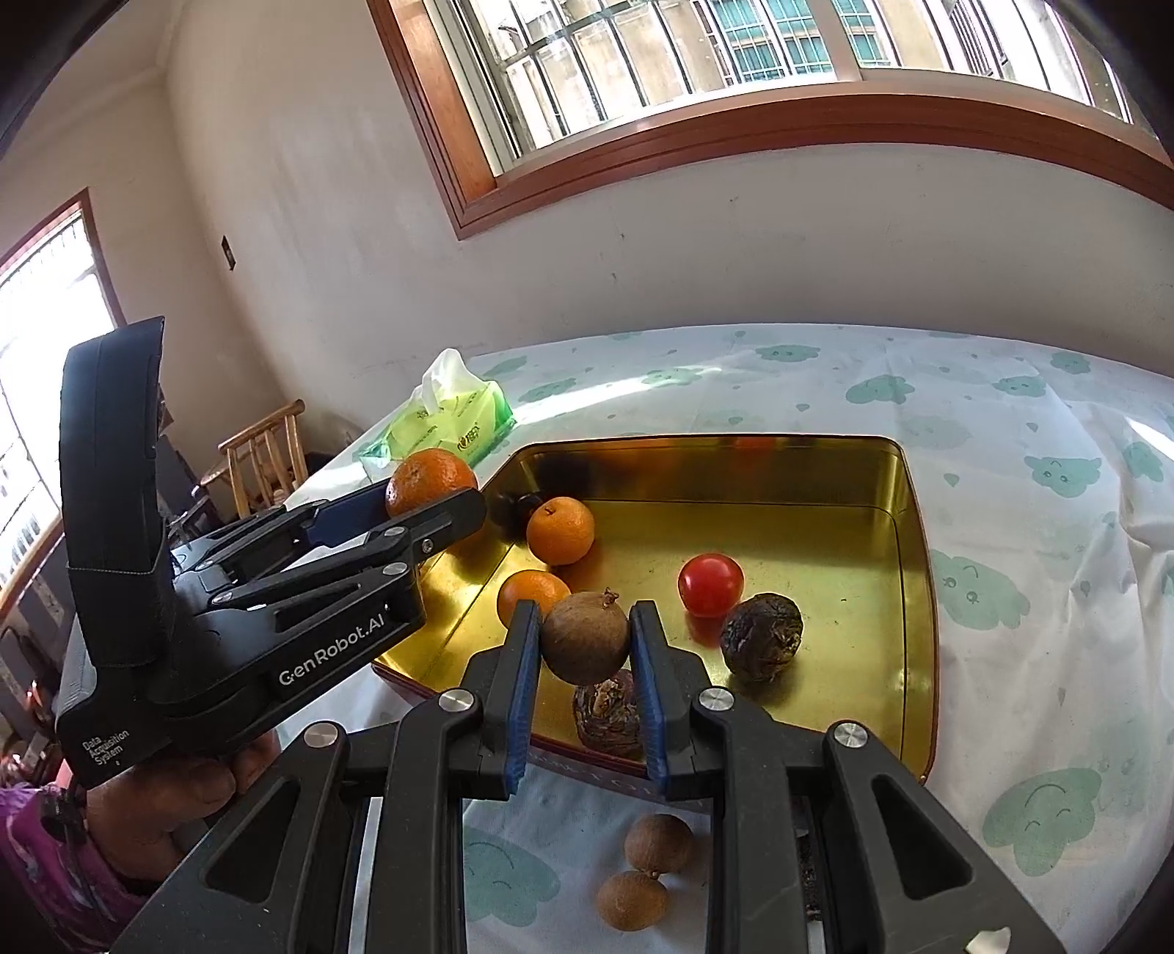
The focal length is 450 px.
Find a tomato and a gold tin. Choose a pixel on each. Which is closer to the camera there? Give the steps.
Tomato: at (711, 581), depth ≈ 19.5 cm
Gold tin: at (817, 518), depth ≈ 23.1 cm
Comparison: 19.5 < 23.1
Answer: tomato
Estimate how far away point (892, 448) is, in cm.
18.6
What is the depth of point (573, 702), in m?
0.175
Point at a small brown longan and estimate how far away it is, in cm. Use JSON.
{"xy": [658, 846], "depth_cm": 11.5}
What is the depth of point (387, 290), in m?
1.040
